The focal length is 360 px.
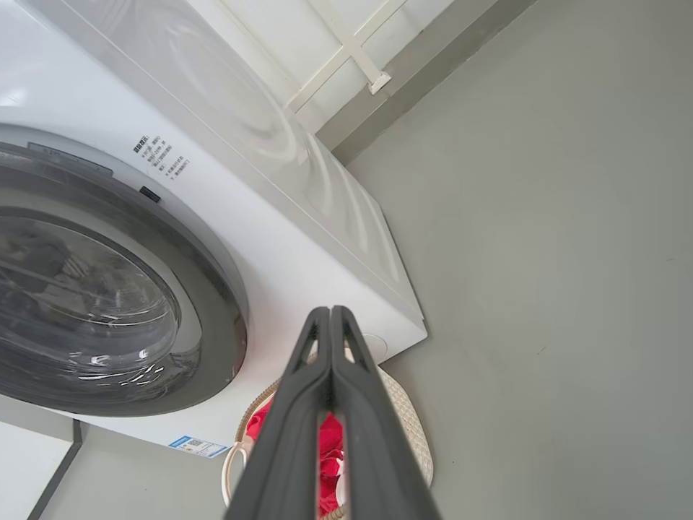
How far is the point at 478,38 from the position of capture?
1.037 metres

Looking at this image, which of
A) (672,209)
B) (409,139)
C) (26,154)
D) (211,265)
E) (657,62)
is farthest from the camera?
(409,139)

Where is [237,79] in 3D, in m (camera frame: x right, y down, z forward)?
(-0.184, -0.306, 0.581)

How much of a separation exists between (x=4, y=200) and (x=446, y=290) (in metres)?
0.613

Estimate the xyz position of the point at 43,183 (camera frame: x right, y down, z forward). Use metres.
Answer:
(-0.276, -0.070, 0.295)

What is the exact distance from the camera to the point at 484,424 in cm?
47.0

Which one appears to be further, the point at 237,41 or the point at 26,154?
the point at 237,41

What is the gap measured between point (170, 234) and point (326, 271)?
0.647ft

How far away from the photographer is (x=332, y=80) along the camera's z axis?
1.185 meters

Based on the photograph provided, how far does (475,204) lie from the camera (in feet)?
2.293

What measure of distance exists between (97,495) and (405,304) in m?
1.389

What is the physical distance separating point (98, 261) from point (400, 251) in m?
0.553

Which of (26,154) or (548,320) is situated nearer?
(26,154)

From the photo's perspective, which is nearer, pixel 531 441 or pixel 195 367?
pixel 531 441

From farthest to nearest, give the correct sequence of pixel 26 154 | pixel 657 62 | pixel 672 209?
pixel 657 62
pixel 672 209
pixel 26 154

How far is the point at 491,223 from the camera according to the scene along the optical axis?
2.115 ft

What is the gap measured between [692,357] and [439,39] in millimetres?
1056

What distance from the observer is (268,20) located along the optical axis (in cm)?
104.6

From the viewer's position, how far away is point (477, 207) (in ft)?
2.270

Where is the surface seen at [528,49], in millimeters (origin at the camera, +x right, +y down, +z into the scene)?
(436, -507, 865)

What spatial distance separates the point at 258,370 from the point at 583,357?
0.460 meters

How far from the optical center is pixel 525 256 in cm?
56.5

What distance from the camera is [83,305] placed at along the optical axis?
20.00 inches
